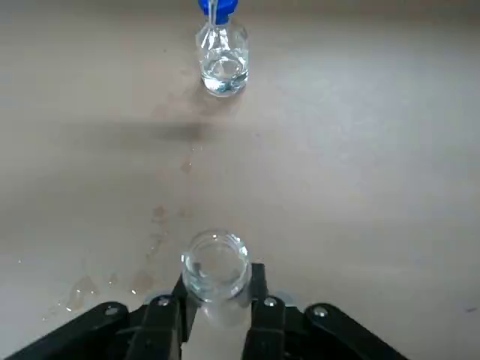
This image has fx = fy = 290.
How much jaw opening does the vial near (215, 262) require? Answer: 30 mm
